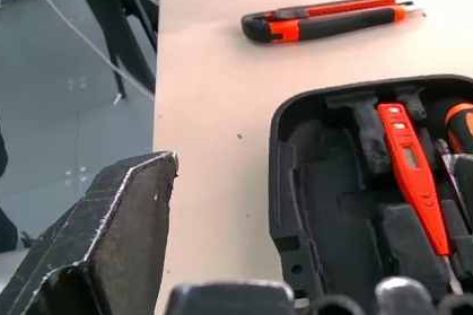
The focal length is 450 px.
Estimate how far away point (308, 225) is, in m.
0.241
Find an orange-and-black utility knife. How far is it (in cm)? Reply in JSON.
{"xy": [305, 23], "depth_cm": 36.7}
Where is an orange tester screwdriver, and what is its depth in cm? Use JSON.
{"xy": [412, 172], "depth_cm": 24.0}
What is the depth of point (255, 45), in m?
0.387
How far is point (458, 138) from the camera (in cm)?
25.6
